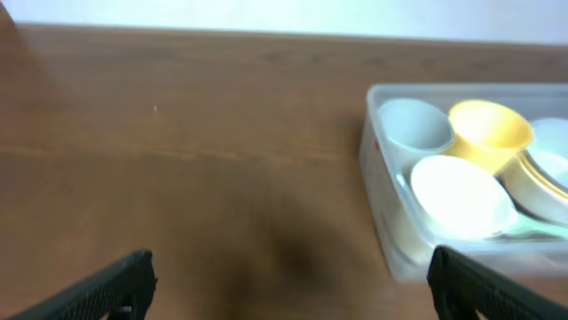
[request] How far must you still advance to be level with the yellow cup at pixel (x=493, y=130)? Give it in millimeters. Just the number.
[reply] 218
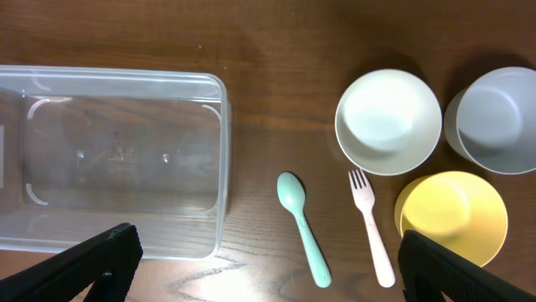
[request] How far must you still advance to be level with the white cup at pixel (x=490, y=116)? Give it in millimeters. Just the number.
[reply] 260
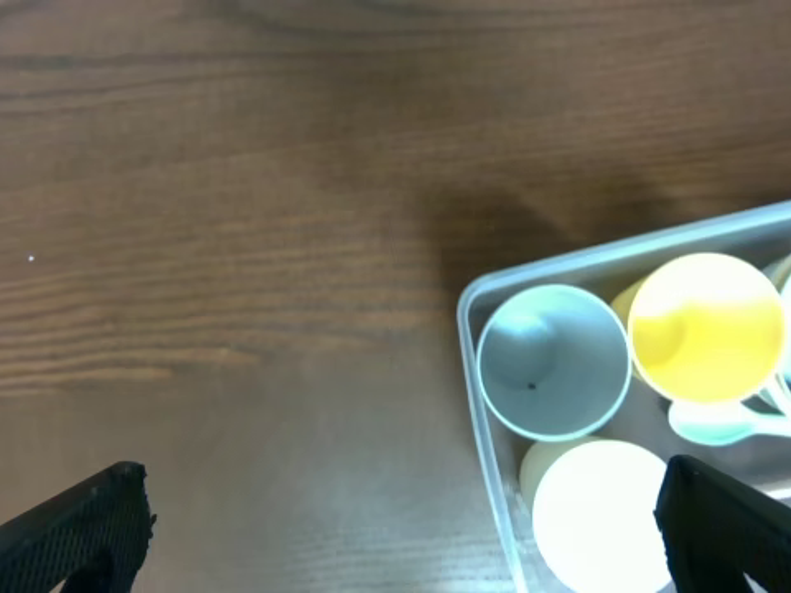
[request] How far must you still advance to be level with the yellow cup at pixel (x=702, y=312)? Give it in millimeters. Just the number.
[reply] 174
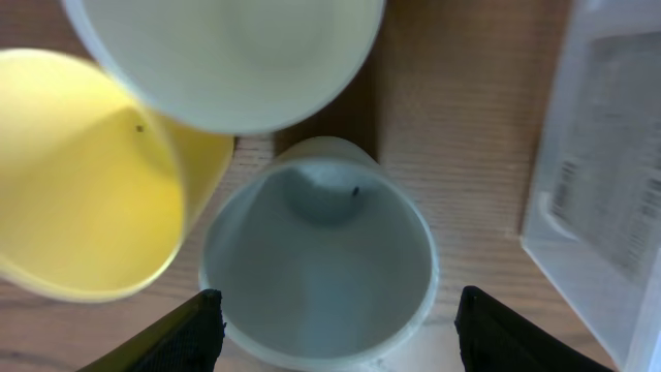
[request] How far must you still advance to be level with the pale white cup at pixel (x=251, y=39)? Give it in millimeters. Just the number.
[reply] 104
